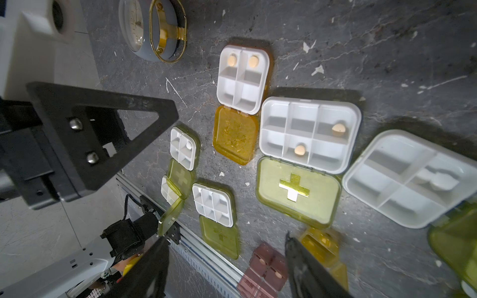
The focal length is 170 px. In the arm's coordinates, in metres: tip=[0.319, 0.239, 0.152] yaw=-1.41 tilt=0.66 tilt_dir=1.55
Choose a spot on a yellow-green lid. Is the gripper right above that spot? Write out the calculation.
Yellow-green lid: at (287, 182)
Going straight down, the gripper lands at: (298, 164)
Offset right in the image ≈ -0.014 m
Offset up in the image ≈ -0.035 m
Image right, in the arm's axes = (cos(yaw), sin(yaw)) = (cos(-1.41), sin(-1.41)) = (0.160, -0.987)
Image up, in the arm's axes = (-sin(yaw), cos(yaw)) = (0.987, 0.160)
Move = offset right * image right + offset up * image up = -0.014 * (0.160, -0.987) + (-0.035) * (0.987, 0.160) = (-0.037, 0.008) m
New position = tip + move = (0.319, 0.239) + (-0.037, 0.008) = (0.282, 0.247) m
Length of the move = sqrt((-0.037)^2 + 0.008^2) = 0.038 m
Lined up (within 0.02 m)? 0.038 >= 0.02, so no
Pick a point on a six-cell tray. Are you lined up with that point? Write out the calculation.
Six-cell tray: at (297, 122)
Going straight down, the gripper lands at: (298, 164)
Offset right in the image ≈ -0.007 m
Offset up in the image ≈ 0.045 m
Image right, in the arm's axes = (cos(yaw), sin(yaw)) = (cos(-1.41), sin(-1.41)) = (0.160, -0.987)
Image up, in the arm's axes = (-sin(yaw), cos(yaw)) = (0.987, 0.160)
Move = offset right * image right + offset up * image up = -0.007 * (0.160, -0.987) + 0.045 * (0.987, 0.160) = (0.043, 0.014) m
New position = tip + move = (0.319, 0.239) + (0.043, 0.014) = (0.362, 0.253) m
Length of the move = sqrt(0.043^2 + 0.014^2) = 0.045 m
Lined up (within 0.02 m)? 0.045 >= 0.02, so no
